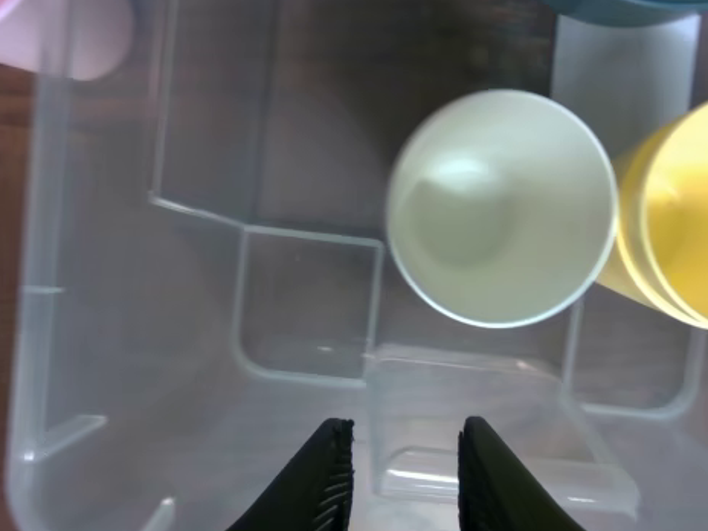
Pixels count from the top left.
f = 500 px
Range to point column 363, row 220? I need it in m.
It's 0.250 m away.
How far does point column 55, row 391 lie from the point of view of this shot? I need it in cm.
Looks like 26.6 cm.
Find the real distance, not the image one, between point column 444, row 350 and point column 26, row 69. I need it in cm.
Straight line: 24.9 cm.
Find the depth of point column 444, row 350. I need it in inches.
It's 9.9 in away.
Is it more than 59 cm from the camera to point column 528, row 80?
nope
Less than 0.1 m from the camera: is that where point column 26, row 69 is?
nope
